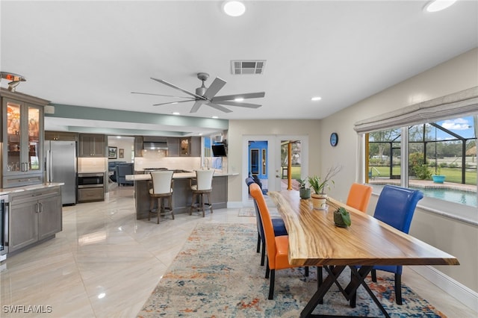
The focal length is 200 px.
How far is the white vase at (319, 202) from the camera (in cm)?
243.8
